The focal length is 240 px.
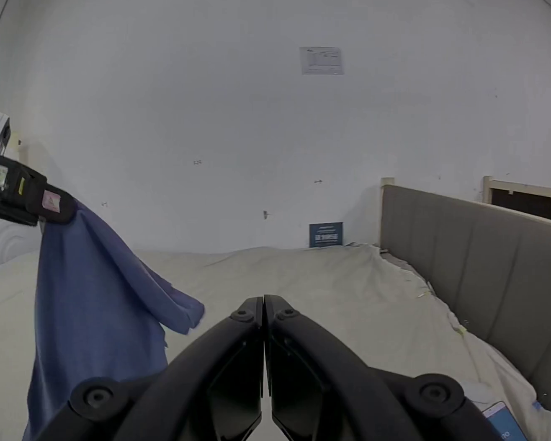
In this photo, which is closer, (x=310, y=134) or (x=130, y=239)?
(x=310, y=134)

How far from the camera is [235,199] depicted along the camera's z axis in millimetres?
1198

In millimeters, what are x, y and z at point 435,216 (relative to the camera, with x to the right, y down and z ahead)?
(504, 0, 646)

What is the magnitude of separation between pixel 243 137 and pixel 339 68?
630mm

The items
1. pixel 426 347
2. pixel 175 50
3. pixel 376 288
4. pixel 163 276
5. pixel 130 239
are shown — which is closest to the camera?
pixel 426 347

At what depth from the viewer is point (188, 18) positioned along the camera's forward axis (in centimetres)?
95.6

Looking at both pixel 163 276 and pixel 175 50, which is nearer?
pixel 163 276

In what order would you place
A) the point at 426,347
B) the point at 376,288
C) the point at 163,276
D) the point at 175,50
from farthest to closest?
the point at 175,50 → the point at 163,276 → the point at 376,288 → the point at 426,347

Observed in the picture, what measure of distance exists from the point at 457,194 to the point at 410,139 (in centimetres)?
48.3

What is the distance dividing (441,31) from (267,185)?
5.057 ft

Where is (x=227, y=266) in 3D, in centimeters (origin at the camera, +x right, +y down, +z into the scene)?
(-20.3, 19.9, 99.4)

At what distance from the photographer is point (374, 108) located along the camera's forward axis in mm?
1091

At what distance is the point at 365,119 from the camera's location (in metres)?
1.105

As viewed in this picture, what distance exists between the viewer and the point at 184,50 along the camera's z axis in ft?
3.312

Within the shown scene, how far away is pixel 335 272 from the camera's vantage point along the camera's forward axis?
87.7 cm

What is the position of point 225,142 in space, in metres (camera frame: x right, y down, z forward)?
(-0.250, -0.392, 1.134)

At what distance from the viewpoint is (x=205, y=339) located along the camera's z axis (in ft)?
0.240

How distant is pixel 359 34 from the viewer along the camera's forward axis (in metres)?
0.990

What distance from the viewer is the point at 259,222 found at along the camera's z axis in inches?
48.16

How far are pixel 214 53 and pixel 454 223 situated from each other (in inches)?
51.35

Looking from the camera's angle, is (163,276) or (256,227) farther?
(256,227)

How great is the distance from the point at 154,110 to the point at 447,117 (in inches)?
67.07

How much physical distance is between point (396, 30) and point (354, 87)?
0.518 meters
